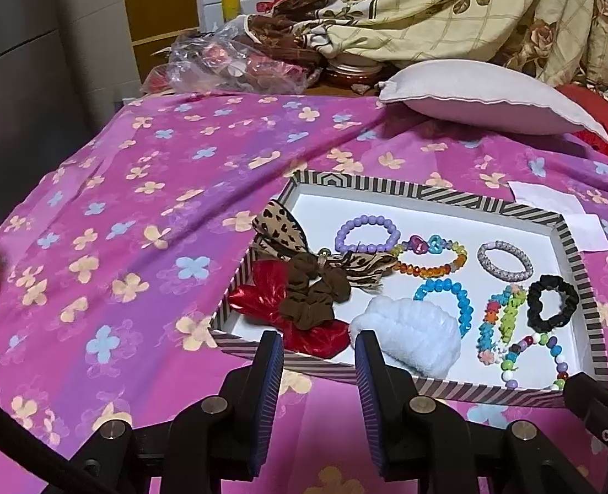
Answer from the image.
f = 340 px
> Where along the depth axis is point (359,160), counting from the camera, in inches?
~17.9 inches
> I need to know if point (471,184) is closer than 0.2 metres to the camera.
no
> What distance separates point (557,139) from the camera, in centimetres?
~51.1 centimetres
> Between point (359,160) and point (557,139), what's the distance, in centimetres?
~43.7 centimetres
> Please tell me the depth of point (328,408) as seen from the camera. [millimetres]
~233 millimetres
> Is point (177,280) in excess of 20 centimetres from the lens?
yes
